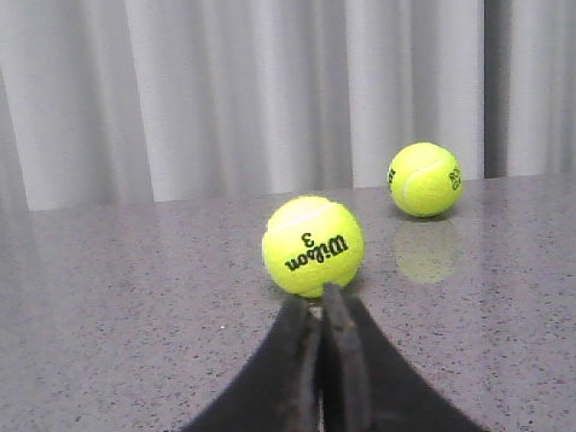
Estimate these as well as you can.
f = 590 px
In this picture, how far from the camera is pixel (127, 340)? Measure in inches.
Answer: 14.7 inches
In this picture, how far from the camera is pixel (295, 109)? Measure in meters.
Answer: 0.654 meters
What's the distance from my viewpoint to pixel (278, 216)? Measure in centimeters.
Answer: 39.5 centimeters
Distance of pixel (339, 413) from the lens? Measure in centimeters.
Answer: 9.5 centimeters
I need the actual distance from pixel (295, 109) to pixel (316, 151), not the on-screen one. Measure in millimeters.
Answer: 59 millimeters
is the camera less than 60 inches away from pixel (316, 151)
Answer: yes
